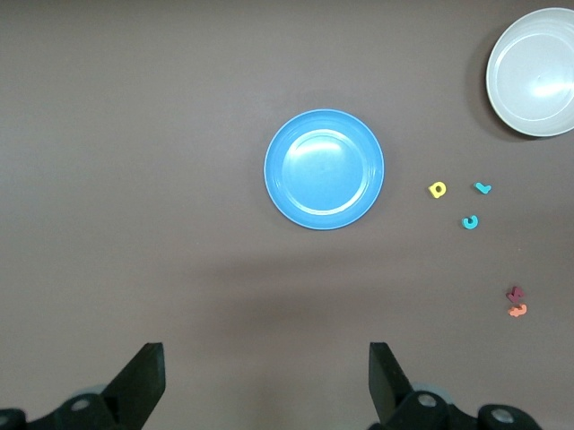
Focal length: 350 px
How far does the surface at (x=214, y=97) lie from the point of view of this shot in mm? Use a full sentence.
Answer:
Seen from the camera, the surface at (x=214, y=97) lies at a depth of 573 millimetres.
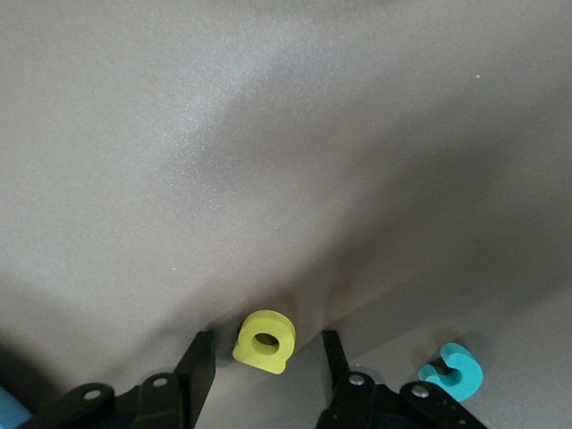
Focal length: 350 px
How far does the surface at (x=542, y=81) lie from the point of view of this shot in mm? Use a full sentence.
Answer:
Seen from the camera, the surface at (x=542, y=81) lies at a depth of 126 millimetres.
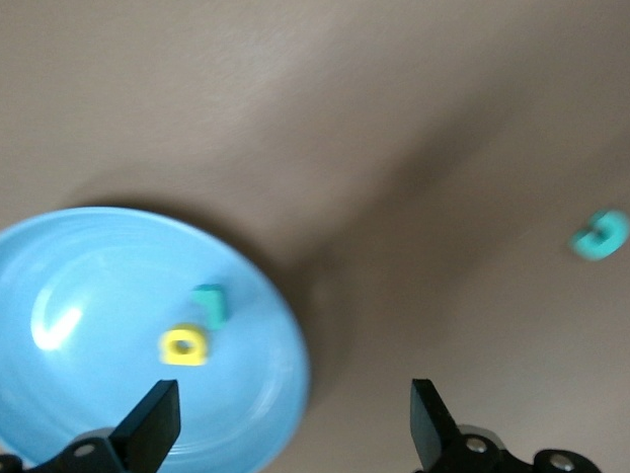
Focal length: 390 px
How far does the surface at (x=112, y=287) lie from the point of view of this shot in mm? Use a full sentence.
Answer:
Seen from the camera, the surface at (x=112, y=287) lies at a depth of 223 millimetres.
